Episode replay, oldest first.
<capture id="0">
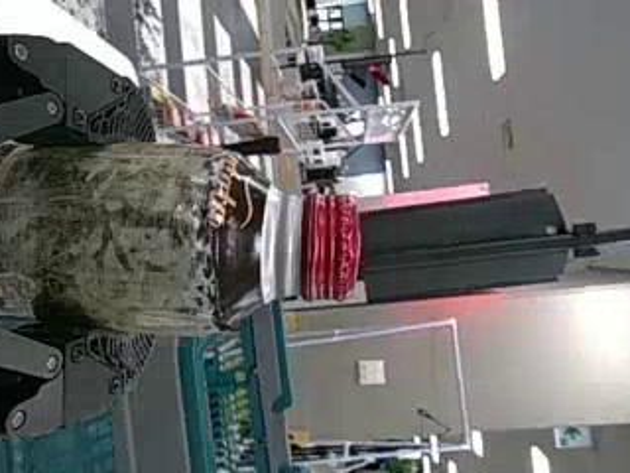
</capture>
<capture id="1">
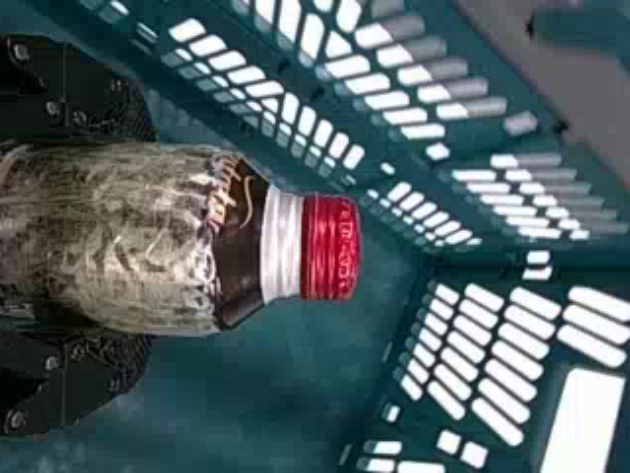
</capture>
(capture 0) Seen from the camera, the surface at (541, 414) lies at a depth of 2.16 meters.
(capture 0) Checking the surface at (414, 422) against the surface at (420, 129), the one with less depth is the surface at (414, 422).
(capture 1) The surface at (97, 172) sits 0.14 meters from the camera.
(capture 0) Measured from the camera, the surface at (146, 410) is 0.26 meters away.
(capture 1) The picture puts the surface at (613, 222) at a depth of 0.23 meters.
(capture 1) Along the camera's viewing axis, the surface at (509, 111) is 0.19 meters out.
